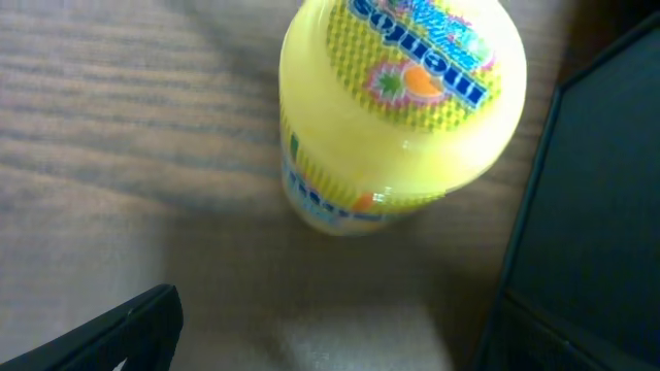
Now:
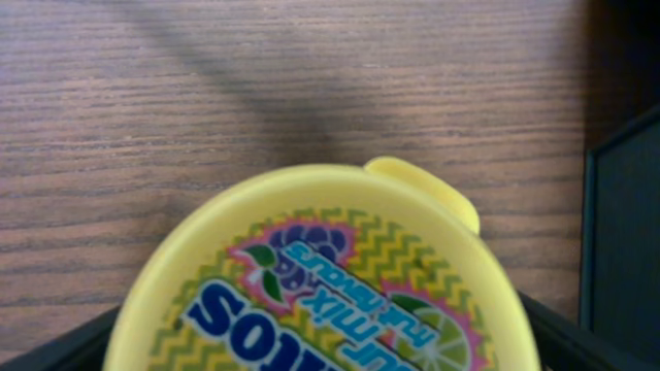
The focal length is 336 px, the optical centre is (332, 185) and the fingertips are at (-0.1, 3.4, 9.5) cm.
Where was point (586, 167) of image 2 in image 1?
[555, 103]
